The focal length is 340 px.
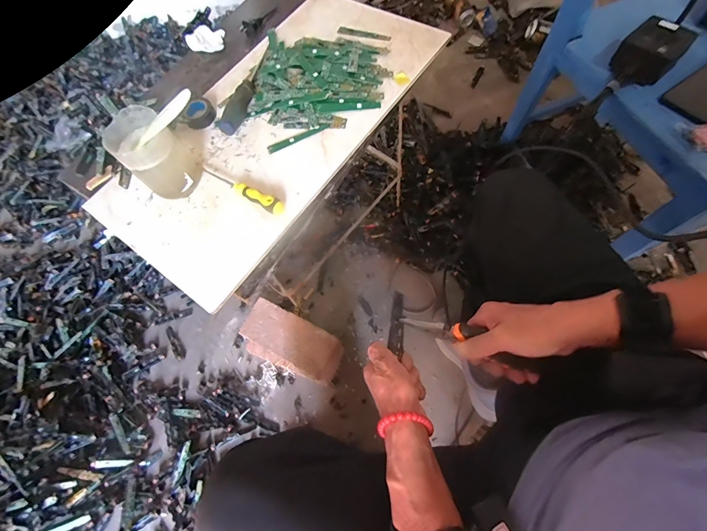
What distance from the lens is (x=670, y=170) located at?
47.2 centimetres

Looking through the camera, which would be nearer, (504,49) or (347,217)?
(347,217)

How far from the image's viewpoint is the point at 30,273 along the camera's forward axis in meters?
0.942

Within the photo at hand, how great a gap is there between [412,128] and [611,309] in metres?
0.848

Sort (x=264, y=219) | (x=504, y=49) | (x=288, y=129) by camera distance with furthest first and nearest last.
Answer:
(x=504, y=49)
(x=288, y=129)
(x=264, y=219)

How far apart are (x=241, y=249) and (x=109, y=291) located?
2.205ft

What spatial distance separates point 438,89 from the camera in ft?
3.487

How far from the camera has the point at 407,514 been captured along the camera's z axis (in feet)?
0.959

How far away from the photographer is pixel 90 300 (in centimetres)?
88.1

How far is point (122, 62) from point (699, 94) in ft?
5.136

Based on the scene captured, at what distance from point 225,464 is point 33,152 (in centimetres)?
135.2

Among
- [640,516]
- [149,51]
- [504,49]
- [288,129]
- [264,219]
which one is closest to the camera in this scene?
[640,516]

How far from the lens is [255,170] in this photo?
0.499 m

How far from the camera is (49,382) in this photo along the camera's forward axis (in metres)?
0.773

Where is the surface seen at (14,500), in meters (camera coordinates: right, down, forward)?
(-0.656, 0.454, 0.654)

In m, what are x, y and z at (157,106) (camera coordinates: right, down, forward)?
(-0.325, -0.264, 0.560)

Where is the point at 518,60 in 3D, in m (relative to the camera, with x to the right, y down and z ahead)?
(0.511, -0.634, 1.046)

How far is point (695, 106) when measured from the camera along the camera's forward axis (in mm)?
534

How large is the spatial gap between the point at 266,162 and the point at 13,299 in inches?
36.20

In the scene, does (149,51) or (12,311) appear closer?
(12,311)

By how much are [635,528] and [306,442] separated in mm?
293

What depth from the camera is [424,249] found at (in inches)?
34.42

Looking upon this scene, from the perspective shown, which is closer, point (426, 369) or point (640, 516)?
point (640, 516)
